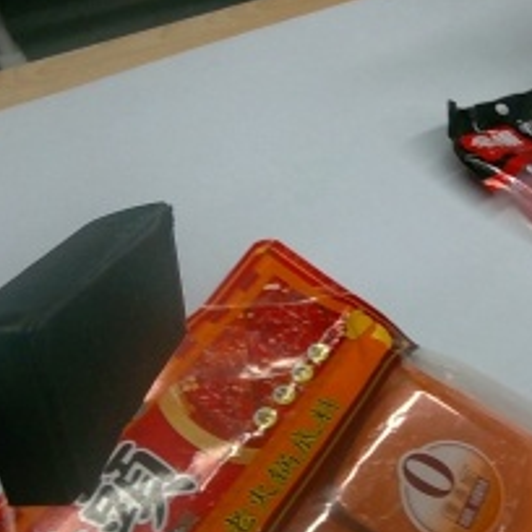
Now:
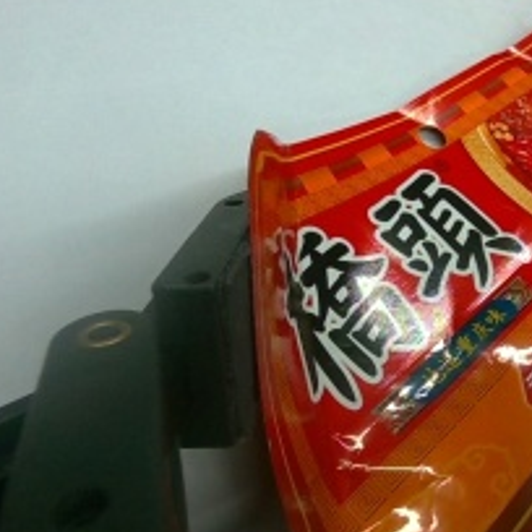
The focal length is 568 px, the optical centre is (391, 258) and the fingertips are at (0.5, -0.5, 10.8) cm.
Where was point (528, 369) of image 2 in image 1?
out of view
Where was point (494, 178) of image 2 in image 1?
[179, 428]
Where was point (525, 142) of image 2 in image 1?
[208, 386]
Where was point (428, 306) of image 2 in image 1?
out of view
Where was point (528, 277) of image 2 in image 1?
[193, 509]
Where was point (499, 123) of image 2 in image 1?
[188, 377]
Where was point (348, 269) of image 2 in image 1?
out of view
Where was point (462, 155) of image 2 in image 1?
[157, 416]
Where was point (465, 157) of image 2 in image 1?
[159, 418]
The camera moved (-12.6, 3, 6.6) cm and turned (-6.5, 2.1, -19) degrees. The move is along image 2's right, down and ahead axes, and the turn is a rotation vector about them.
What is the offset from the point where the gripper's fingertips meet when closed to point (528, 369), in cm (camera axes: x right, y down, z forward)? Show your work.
Match in image 1: out of view, so can't triangulate
Estimated depth ≈ 11.4 cm
Right of the camera = (x - centre x) × depth / focal length = (528 - 391) × 11.4 / 568 = 2.7 cm
Down from the camera = (y - centre y) × depth / focal length = (369 - 258) × 11.4 / 568 = 2.2 cm
Offset = (right, down, depth) - fingertips = (2.7, 2.2, 11.4) - (0.5, -0.5, 10.8) = (2.2, 2.7, 0.6) cm
Is that point where the fingertips would close? no
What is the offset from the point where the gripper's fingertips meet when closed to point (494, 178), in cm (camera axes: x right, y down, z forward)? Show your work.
Match in image 1: (179, 428)
Lens distortion: small
Corrected for the turn = (179, 428) rotated by (6.5, -2.1, 19) degrees = (126, 283)
Parallax in x = 126 - 494 = -368 px
Pixels from centre = 126 - 391 = -265 px
Depth = (focal length × move right - pixels from centre × move ahead) / parallax = (568 × (-12.6) - (-265) × 6.6) / (-368) = (-7156.8 - (-1749)) / (-368) = -5407.8 / (-368) = 14.7 cm
Right of the camera = (x - centre x) × depth / focal length = (494 - 391) × 14.7 / 568 = 2.7 cm
Down from the camera = (y - centre y) × depth / focal length = (178 - 258) × 14.7 / 568 = -2.1 cm
Offset = (right, down, depth) - fingertips = (2.7, -2.1, 14.7) - (0.5, -0.5, 10.8) = (2.2, -1.6, 3.9) cm
Is that point where the fingertips would close? no
